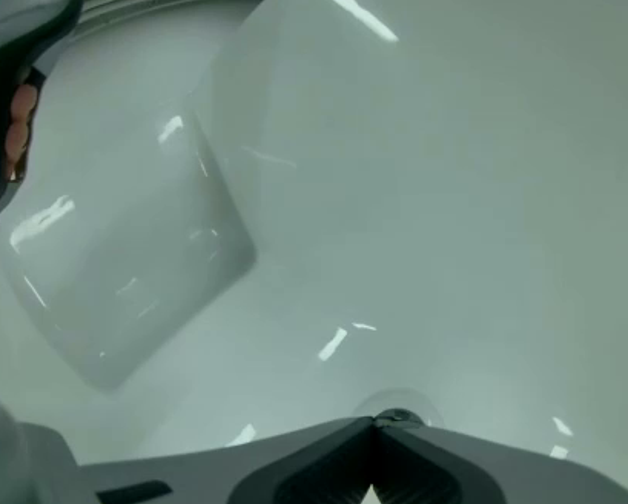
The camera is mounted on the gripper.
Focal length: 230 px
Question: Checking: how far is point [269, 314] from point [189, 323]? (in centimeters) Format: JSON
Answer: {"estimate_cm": 22}

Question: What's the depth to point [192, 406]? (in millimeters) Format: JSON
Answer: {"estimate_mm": 563}

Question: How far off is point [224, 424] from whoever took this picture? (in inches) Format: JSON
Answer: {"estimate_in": 21}

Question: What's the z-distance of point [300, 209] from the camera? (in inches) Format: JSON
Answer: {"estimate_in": 21}

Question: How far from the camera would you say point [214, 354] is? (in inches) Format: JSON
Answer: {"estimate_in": 22}

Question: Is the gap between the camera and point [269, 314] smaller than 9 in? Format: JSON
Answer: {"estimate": false}

